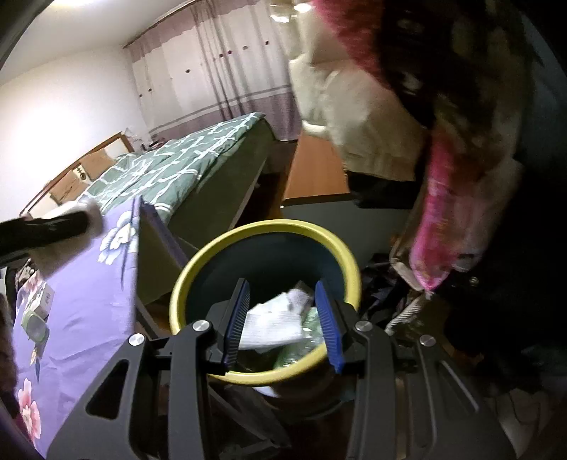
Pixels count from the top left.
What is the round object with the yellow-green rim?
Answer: An open bin or tub
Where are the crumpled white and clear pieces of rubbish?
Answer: Inside the round bin
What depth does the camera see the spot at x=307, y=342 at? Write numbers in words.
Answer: ten inches
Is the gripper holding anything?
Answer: No, nothing is held between the gripper's two fingers.
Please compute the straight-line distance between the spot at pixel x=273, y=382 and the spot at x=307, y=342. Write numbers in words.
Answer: four inches
